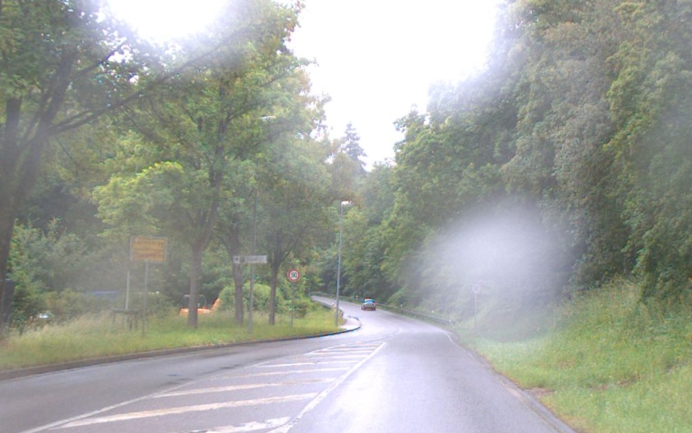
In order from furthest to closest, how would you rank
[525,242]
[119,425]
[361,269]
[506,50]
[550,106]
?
[525,242] > [361,269] > [506,50] > [550,106] > [119,425]

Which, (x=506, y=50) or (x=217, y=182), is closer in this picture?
(x=217, y=182)

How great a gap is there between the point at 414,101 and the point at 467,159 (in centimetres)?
682

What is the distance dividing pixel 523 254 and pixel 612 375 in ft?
155

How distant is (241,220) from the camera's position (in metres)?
56.7

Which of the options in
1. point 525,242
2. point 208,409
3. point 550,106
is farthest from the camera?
point 525,242

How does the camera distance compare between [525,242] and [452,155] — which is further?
[525,242]

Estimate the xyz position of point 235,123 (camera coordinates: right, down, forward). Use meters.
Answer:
(-4.39, -3.51, 47.70)

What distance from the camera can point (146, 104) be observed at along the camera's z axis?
28.9 meters

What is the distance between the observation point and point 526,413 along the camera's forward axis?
1605 centimetres

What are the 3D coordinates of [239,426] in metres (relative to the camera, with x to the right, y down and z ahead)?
(-1.23, 2.33, 13.66)

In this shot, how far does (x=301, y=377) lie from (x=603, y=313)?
1552 cm

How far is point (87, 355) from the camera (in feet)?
85.3

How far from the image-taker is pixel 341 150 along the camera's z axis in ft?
214

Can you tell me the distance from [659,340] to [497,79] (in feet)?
113

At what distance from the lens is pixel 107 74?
27981 millimetres

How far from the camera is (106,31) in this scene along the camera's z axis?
22.3m

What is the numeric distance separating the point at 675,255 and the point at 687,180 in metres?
1.68

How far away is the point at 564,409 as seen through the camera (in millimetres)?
16377

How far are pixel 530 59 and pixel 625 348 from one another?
22.1m

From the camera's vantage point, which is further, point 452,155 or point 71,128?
point 452,155

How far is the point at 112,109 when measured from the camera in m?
26.9

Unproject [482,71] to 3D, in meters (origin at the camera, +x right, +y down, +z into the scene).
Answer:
(7.11, -7.19, 61.82)
